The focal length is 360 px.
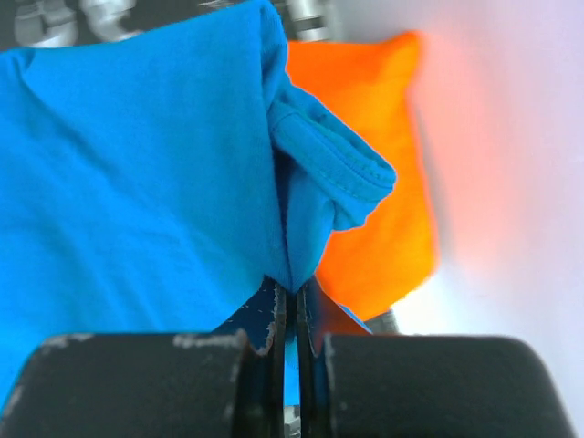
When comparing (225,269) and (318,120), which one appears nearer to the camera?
(318,120)

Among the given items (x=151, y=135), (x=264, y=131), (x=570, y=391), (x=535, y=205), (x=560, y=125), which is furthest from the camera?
(x=570, y=391)

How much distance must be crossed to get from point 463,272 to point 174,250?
0.238 metres

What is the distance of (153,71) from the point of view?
135mm

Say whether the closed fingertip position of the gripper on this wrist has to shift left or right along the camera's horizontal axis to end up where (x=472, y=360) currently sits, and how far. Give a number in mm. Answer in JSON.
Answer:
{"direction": "right", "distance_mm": 18}

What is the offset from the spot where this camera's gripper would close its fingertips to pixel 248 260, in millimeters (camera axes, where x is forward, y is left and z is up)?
(-10, 17, 5)

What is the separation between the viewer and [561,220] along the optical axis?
20.8cm

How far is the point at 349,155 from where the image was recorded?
12.2 centimetres

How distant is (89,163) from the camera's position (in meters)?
0.157

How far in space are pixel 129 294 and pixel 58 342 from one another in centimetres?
14.8

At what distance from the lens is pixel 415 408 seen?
0.030 meters

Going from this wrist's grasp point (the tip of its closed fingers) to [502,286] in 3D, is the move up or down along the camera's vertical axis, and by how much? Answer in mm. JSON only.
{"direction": "down", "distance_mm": 28}

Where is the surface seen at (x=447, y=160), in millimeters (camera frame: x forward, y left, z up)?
(267, -114, 47)

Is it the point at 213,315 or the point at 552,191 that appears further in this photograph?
the point at 552,191

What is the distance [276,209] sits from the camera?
0.412 ft

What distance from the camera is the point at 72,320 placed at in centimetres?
17.2

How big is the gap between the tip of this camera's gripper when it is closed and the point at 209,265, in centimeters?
3.6

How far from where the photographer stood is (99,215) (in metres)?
0.163

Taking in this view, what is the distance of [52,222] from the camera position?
0.167 m

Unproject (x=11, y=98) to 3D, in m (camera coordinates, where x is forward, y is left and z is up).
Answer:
(0.156, 0.125, 0.055)

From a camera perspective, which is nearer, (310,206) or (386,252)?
(310,206)

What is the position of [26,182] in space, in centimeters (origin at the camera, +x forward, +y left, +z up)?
(16.3, 12.5, 1.9)

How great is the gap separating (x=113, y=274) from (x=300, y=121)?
116 mm

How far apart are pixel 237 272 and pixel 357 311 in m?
0.154

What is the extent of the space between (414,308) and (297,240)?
0.235 m

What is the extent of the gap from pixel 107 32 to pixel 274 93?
0.499 feet

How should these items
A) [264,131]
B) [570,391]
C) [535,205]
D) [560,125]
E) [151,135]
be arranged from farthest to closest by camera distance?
[570,391] > [535,205] > [560,125] > [151,135] > [264,131]
